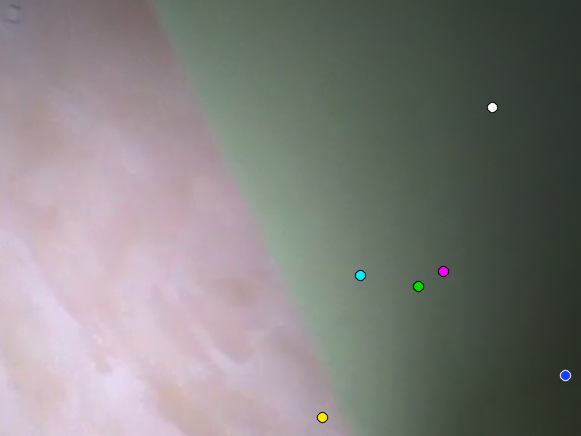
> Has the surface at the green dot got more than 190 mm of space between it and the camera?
No
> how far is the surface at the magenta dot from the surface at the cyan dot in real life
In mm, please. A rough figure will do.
Around 13 mm
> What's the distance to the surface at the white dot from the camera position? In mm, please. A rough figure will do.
Around 93 mm
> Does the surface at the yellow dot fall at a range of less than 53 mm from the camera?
No
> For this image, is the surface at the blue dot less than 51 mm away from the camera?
No
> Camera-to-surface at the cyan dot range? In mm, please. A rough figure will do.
Around 109 mm
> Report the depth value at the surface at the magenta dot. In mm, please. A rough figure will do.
Around 101 mm
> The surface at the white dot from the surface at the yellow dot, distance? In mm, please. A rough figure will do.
Around 51 mm
